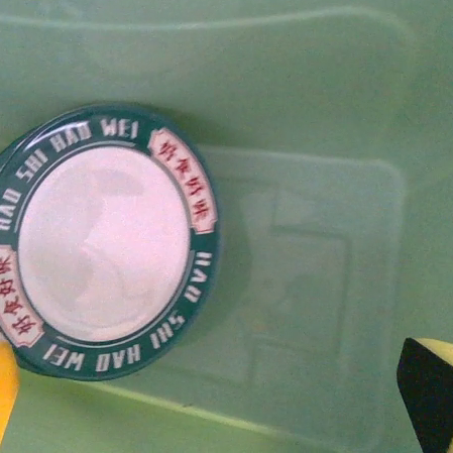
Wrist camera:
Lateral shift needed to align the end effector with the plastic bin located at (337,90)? right: 6.8 cm
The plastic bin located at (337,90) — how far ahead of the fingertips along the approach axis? 14.4 cm
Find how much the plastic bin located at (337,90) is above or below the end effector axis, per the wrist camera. up: 3.9 cm
